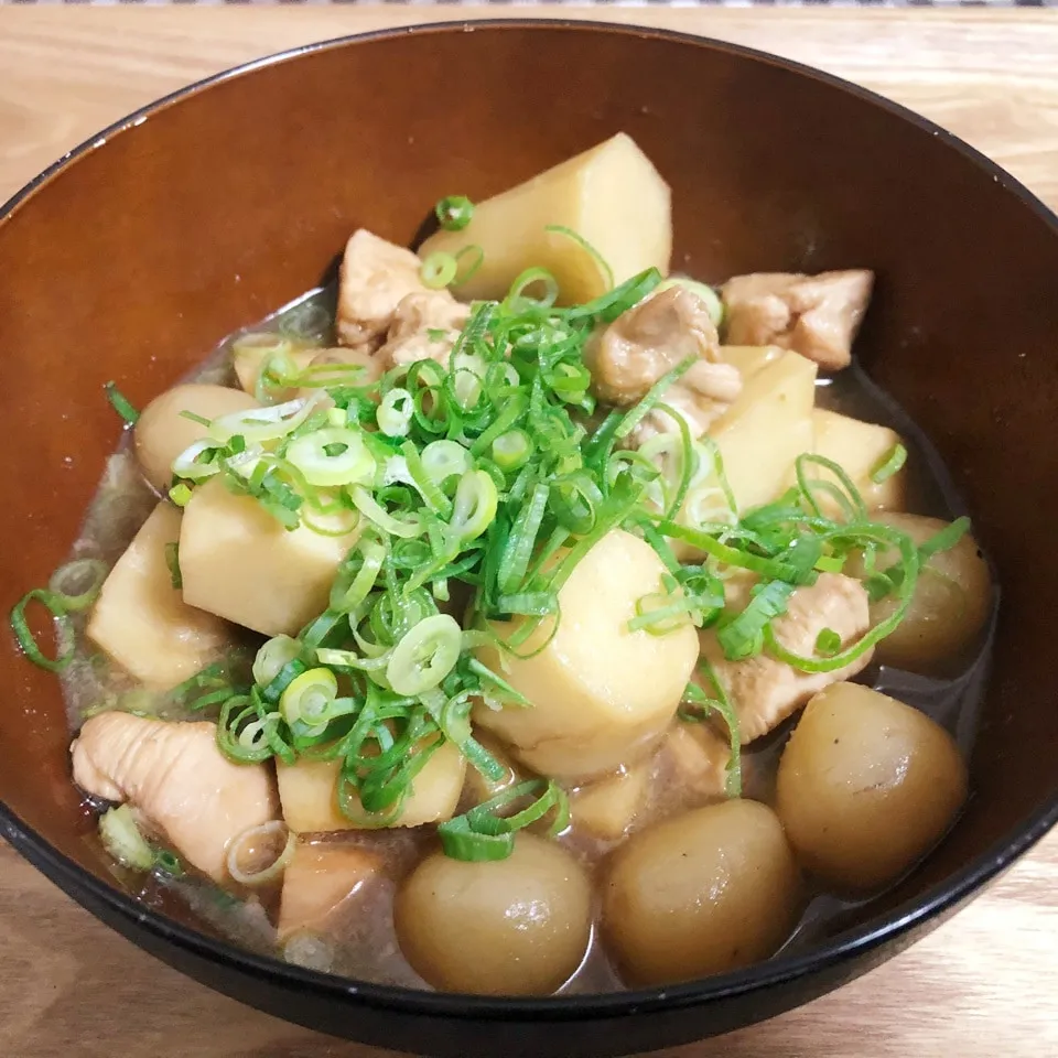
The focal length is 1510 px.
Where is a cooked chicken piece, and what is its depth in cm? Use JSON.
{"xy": [174, 783], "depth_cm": 23.0}
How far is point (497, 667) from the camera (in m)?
0.226
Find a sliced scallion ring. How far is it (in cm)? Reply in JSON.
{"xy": [263, 421], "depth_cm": 24.5}
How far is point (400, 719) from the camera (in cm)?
22.9
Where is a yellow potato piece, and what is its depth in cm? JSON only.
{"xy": [578, 205], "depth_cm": 27.4}
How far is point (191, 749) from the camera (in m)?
0.232
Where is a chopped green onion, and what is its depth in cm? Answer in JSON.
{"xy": [724, 712], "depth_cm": 23.7}
